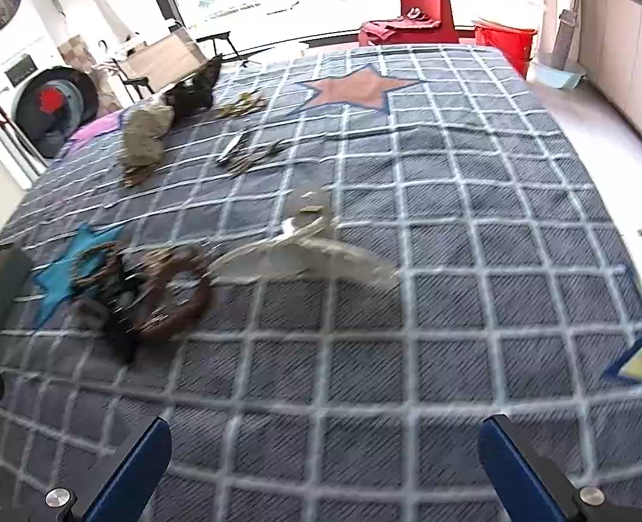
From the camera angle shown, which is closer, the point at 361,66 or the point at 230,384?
the point at 230,384

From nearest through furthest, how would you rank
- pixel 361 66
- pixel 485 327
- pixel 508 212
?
pixel 485 327, pixel 508 212, pixel 361 66

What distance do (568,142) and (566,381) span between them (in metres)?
0.23

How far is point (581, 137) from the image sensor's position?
3.772 feet

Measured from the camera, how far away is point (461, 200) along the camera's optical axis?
230 mm

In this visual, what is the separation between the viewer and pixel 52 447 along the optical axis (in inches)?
6.72

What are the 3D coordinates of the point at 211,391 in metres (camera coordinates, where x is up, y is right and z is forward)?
(-0.068, -0.058, 0.178)

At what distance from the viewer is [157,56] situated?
145.0 centimetres

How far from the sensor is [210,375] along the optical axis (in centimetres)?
18.4

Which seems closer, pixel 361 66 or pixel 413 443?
pixel 413 443

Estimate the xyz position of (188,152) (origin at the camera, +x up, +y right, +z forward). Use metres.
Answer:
(0.119, -0.140, 0.360)

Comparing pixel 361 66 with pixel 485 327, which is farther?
pixel 361 66

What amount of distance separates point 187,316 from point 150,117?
26.3cm

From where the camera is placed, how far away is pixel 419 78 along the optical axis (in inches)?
14.72

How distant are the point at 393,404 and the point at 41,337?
0.934 feet

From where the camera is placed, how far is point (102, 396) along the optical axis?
0.621 feet

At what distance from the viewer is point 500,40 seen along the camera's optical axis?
1319mm

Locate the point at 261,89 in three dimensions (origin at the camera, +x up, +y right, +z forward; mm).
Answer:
(224, -75, 433)

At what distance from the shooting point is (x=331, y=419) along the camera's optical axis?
15.7 centimetres

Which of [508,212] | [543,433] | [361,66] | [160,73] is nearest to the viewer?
[543,433]

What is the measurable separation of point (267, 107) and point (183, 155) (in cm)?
10.7

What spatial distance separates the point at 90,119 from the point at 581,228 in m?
2.13

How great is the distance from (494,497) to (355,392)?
82mm
